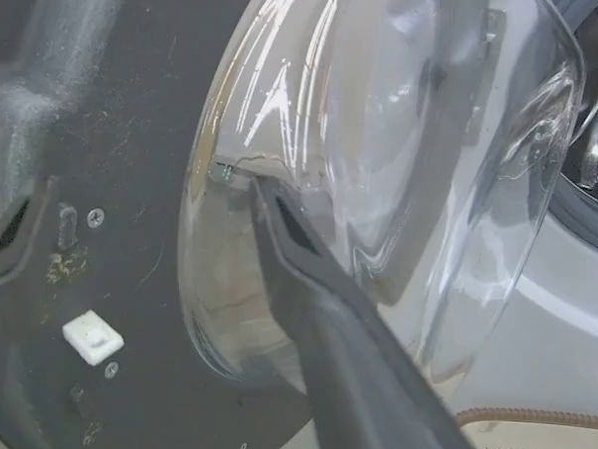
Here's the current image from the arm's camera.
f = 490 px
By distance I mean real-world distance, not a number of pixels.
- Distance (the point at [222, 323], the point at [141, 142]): 11.1 cm
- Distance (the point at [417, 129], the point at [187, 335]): 15.3 cm
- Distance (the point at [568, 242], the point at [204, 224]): 49.7 cm
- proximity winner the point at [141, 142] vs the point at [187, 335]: the point at [141, 142]
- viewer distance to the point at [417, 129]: 25.4 cm
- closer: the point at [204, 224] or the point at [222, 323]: the point at [204, 224]
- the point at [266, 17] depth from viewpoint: 20.1 cm
